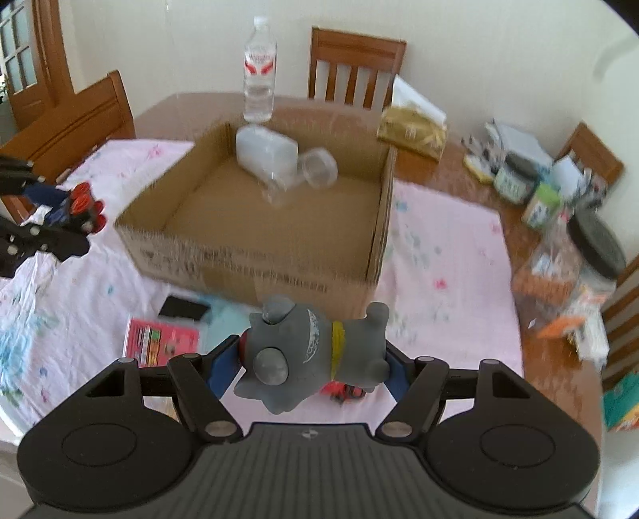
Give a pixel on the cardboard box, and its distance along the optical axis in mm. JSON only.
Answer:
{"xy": [248, 260], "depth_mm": 226}

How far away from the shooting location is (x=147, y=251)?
25.4 cm

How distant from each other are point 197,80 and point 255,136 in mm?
1254

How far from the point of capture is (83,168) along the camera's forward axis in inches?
16.74

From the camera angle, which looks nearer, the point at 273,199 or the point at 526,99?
the point at 273,199

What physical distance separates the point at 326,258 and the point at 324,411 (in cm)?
15.3

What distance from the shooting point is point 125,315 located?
0.267 meters

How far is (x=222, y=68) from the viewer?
112.9 centimetres

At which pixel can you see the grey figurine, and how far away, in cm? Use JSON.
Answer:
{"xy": [312, 351], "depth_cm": 11.2}

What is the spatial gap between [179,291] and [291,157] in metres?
0.207

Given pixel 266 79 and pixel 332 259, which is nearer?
pixel 332 259

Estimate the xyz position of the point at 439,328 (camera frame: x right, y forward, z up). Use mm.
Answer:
(134, 284, -57)

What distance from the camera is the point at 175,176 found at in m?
0.317

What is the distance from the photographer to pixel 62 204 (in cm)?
15.5

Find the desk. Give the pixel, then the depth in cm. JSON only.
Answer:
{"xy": [451, 280], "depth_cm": 32.5}

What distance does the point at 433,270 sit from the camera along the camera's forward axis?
13.03 inches

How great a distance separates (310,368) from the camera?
111 mm

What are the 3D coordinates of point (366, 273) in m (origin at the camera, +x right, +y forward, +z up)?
(0.057, 0.297, 0.000)

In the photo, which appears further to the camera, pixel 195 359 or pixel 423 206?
pixel 423 206

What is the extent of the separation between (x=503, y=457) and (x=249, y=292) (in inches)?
9.43
